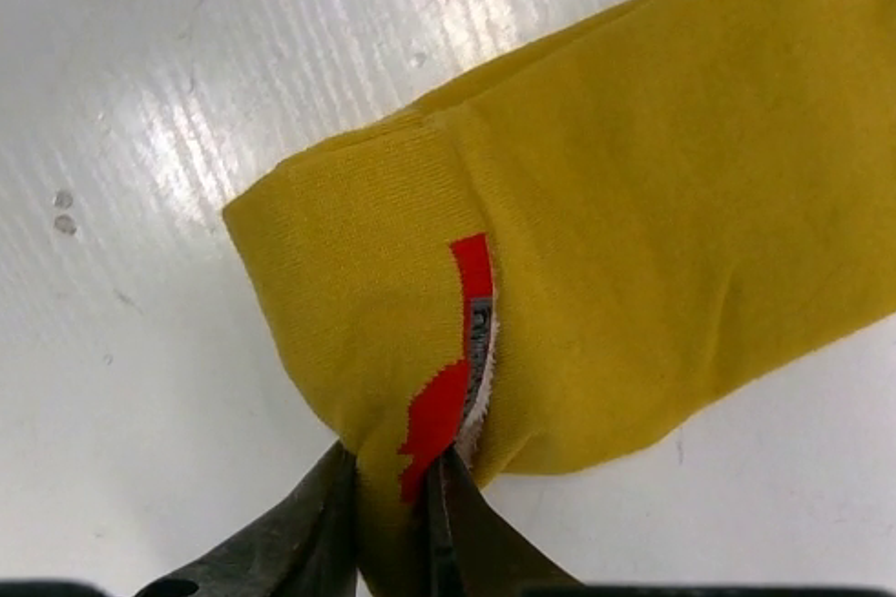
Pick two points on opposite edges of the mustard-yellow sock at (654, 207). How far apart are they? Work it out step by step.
True span ≈ 8.3 cm
Opposite edges: (568, 29), (740, 386)
Span in the image = √((740 − 568)² + (386 − 29)²) = 396 px
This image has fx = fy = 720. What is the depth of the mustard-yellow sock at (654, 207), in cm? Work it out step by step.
Depth = focal length × true span ÷ span in the image = 720 × 8.3 ÷ 396 = 15.1 cm
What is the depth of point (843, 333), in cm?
15.4
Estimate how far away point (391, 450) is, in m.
0.125
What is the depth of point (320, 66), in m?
0.145
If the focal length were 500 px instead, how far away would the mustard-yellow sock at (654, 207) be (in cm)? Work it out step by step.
Depth = focal length × true span ÷ span in the image = 500 × 8.3 ÷ 396 = 10.5 cm
